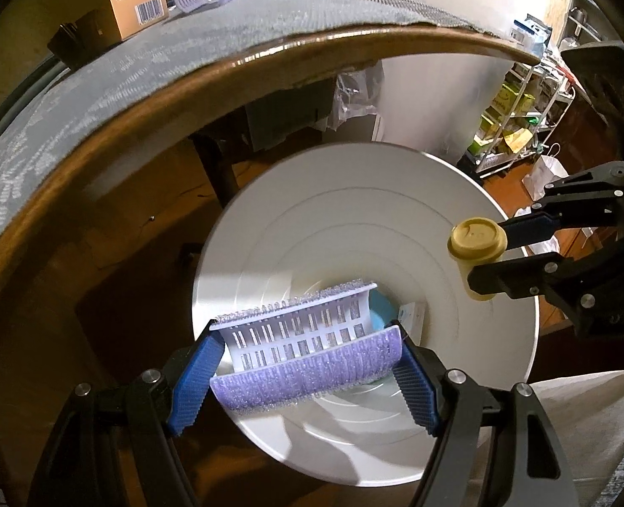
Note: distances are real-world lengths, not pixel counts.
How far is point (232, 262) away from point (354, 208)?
0.434 ft

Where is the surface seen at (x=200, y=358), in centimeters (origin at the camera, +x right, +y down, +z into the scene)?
(-4.2, 3.9, 8.5)

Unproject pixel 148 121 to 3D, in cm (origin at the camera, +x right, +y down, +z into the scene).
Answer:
(-3.8, -3.2, 4.7)

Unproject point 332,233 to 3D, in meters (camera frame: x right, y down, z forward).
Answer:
(0.022, -0.022, 0.281)

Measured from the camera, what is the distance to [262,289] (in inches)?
9.82

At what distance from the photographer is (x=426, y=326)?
29.6cm

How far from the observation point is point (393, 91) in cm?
46.3

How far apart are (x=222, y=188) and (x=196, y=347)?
51.1 centimetres

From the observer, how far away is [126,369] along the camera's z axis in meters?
0.698

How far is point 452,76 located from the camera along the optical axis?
0.316 meters

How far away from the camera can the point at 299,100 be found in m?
0.149

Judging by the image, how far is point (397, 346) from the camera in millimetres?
85

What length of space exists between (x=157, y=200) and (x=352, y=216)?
104.3 cm

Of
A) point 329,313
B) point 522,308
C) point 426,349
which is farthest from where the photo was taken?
point 522,308

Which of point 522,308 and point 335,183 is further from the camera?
point 335,183

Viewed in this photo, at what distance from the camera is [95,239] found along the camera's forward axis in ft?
3.026

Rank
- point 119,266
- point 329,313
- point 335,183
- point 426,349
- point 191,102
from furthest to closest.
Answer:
point 119,266 → point 335,183 → point 329,313 → point 426,349 → point 191,102

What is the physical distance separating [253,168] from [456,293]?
1.040 m

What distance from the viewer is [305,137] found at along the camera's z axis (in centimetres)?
118.1

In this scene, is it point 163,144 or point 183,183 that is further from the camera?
point 183,183

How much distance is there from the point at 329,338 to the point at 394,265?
22.3cm

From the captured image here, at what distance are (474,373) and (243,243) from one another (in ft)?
0.790

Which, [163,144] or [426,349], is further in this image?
[426,349]
